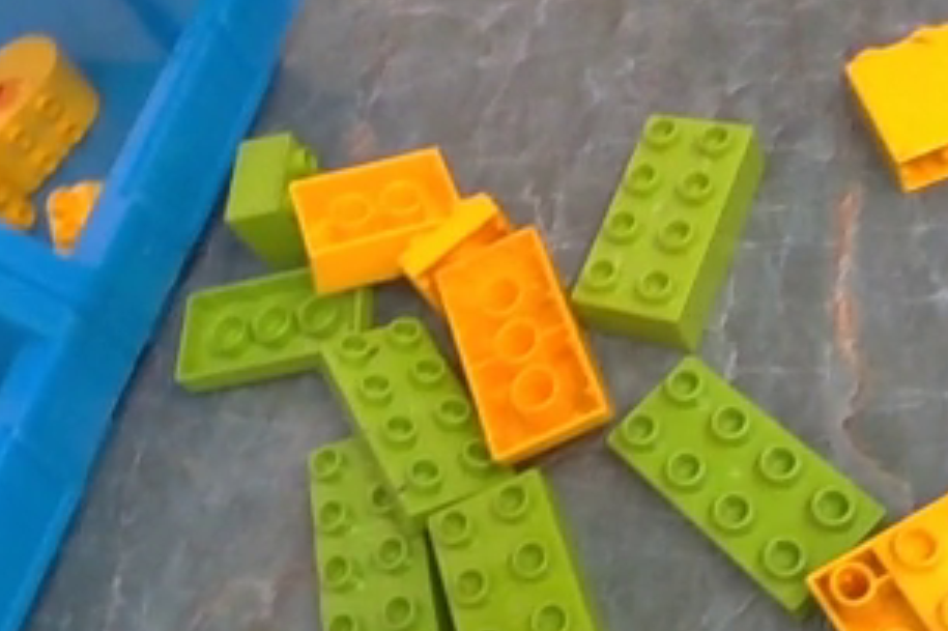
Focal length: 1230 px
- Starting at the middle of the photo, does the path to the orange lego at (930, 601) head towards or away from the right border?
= towards
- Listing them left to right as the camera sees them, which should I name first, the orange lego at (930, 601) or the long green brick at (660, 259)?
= the long green brick
